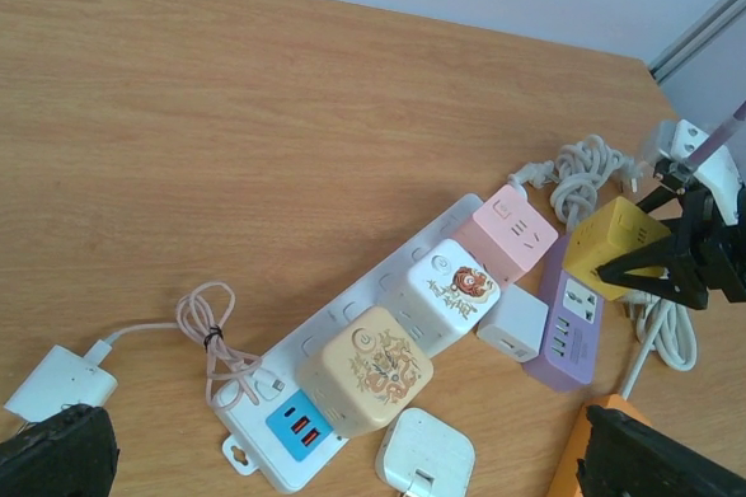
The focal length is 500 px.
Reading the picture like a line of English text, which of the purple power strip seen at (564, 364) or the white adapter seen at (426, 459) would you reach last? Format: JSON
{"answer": "the purple power strip"}
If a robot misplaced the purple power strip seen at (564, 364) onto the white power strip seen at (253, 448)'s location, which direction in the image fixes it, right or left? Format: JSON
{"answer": "right"}
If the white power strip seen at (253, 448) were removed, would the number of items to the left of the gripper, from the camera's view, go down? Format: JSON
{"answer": "yes"}
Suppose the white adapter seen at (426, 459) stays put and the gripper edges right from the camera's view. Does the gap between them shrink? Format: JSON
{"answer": "yes"}
